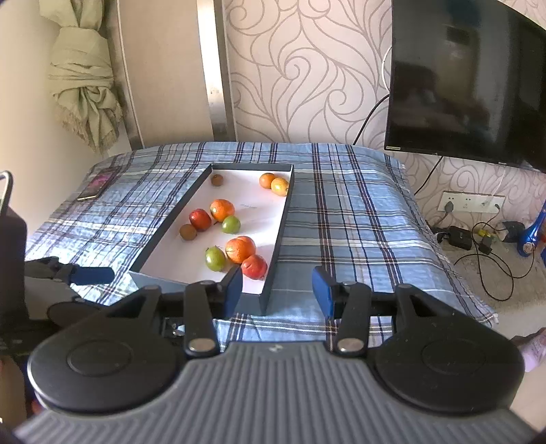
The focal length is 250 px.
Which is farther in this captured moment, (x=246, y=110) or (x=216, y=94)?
(x=246, y=110)

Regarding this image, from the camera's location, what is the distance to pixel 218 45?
56.5 centimetres

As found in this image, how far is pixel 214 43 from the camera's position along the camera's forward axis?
0.558m

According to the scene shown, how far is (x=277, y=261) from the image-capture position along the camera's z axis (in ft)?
1.086

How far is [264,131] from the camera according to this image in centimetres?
76.9

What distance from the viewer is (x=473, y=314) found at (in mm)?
235

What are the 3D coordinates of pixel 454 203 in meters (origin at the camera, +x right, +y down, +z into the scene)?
(0.678, -0.025, 0.800)

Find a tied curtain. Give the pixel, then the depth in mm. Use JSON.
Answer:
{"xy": [85, 88], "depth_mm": 561}

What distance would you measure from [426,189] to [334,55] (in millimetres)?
550

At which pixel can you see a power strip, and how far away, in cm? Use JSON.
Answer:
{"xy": [471, 202], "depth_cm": 78.3}

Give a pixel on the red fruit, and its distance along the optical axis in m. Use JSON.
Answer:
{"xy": [254, 267], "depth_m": 0.295}

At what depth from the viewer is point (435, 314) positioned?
6.5 centimetres

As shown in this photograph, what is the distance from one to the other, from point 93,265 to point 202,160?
0.374 metres

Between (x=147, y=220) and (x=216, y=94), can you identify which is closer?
(x=147, y=220)

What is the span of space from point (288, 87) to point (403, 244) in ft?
1.791

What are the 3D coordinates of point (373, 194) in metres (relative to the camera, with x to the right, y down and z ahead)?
(0.182, -0.028, 0.454)

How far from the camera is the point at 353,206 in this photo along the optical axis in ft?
1.412

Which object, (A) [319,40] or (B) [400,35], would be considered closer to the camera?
(B) [400,35]

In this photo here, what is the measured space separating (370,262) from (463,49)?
630mm

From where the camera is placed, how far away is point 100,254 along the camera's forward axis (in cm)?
34.9
